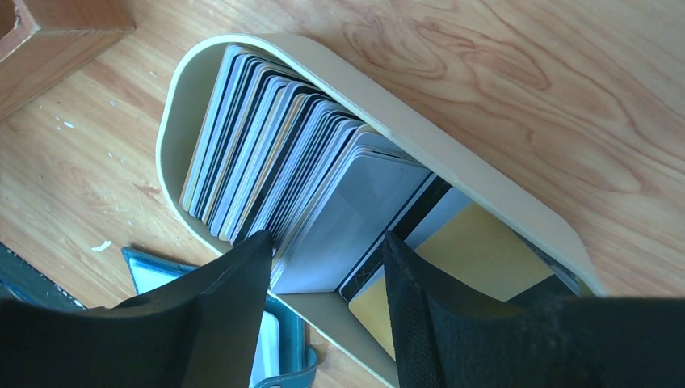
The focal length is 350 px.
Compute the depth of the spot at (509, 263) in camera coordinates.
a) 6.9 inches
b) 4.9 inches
b)
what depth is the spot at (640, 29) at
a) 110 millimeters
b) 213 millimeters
a)
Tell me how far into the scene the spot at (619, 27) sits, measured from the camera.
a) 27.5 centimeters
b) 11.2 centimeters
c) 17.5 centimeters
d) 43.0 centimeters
b)
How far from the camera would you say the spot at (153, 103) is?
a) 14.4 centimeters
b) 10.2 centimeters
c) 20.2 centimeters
c)
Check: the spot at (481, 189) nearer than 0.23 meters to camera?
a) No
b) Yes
b)
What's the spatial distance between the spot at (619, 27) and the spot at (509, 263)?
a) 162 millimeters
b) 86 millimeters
b)
